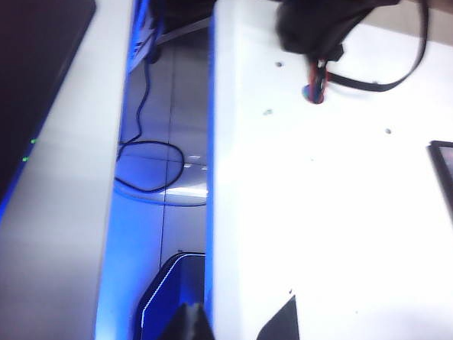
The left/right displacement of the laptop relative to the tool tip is 3 inches left.
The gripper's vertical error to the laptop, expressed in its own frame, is 2 inches up.
